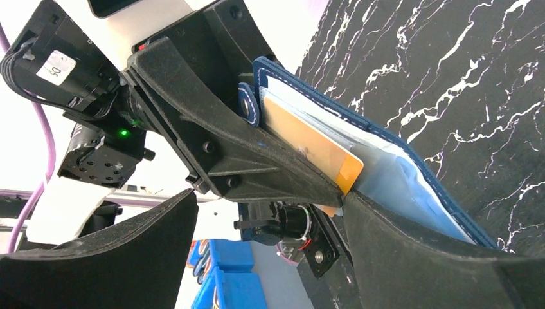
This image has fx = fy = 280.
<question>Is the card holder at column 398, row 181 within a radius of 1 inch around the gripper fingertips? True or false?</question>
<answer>False.</answer>
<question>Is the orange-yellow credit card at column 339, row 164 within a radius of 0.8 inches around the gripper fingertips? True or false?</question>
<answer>False.</answer>
